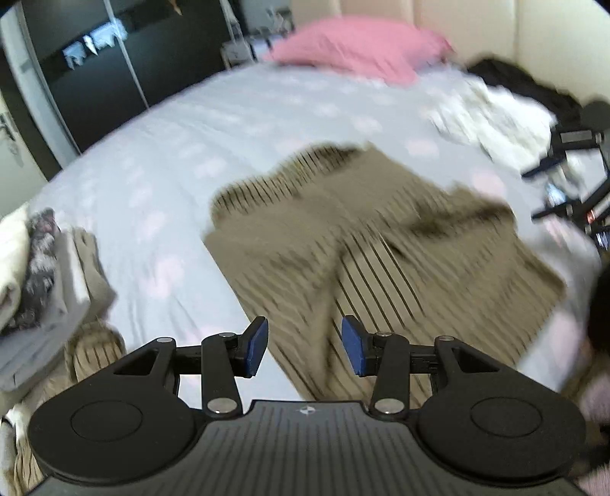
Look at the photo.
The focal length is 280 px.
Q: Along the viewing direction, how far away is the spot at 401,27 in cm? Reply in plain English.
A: From where the picture was taken, the spot at 401,27 is about 69.0 cm away.
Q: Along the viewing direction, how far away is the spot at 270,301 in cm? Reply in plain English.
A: From where the picture was taken, the spot at 270,301 is about 30.5 cm away.
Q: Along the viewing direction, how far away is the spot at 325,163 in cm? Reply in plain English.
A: From where the picture was taken, the spot at 325,163 is about 46.3 cm away.
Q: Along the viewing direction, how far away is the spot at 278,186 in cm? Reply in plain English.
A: From where the picture was taken, the spot at 278,186 is about 44.2 cm away.
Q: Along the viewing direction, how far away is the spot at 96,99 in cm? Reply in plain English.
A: From where the picture was taken, the spot at 96,99 is about 146.0 cm away.
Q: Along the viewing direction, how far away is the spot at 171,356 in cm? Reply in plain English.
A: From where the picture was taken, the spot at 171,356 is about 7.9 cm away.
